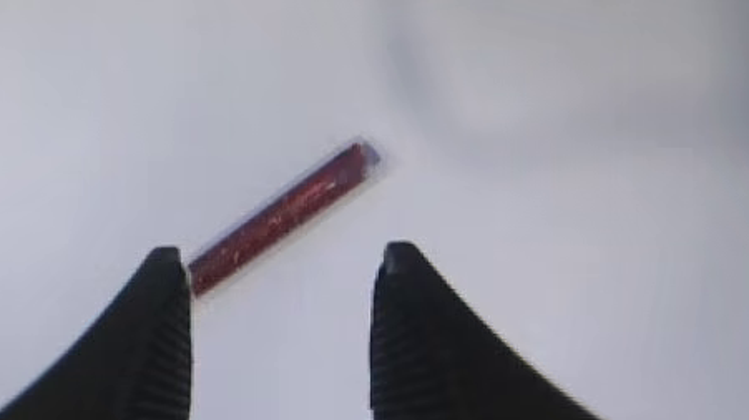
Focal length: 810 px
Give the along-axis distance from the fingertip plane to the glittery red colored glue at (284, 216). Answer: 0.16 m
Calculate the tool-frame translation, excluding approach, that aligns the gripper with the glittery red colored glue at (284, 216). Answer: right 0.01 m and down 0.09 m
